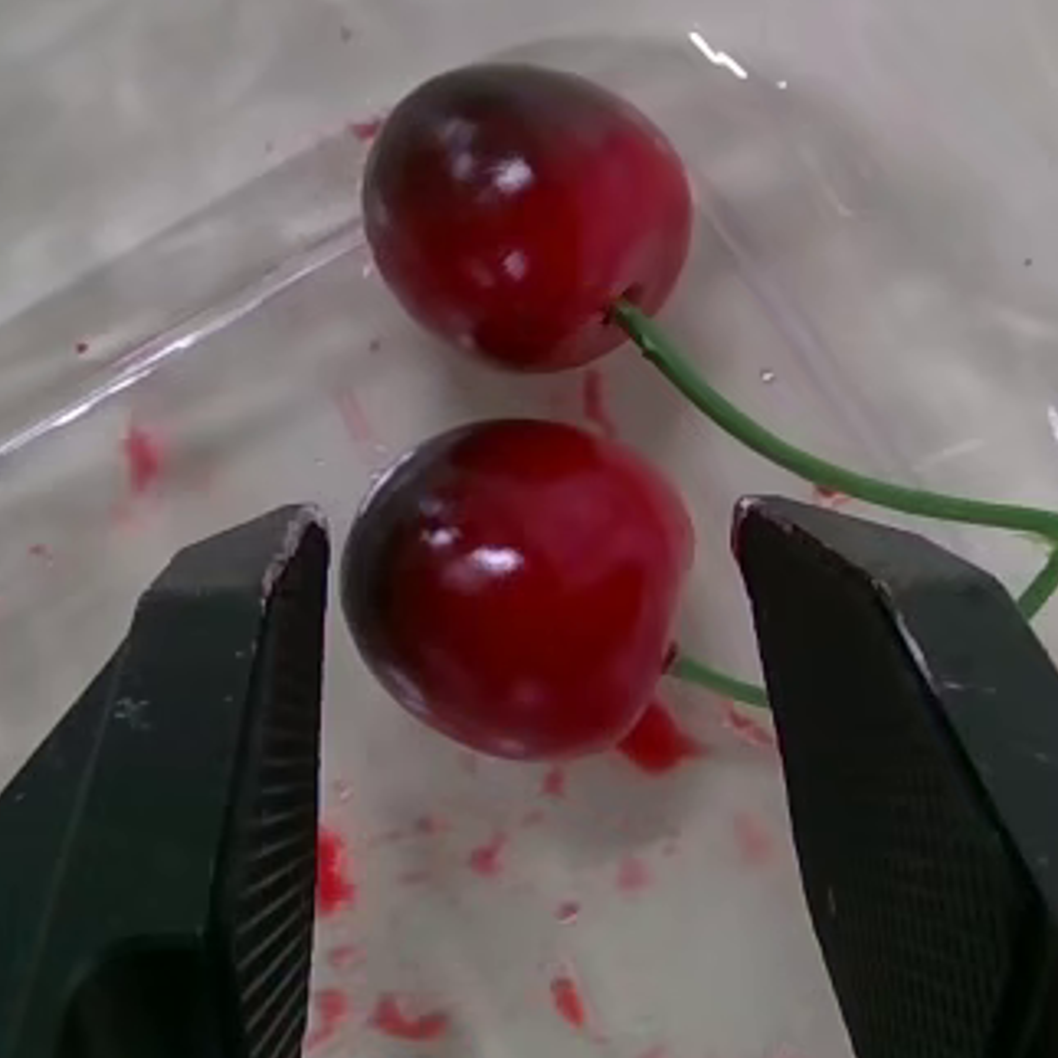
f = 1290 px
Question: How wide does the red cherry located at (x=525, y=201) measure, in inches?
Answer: 1.2

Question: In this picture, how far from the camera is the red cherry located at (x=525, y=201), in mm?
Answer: 108

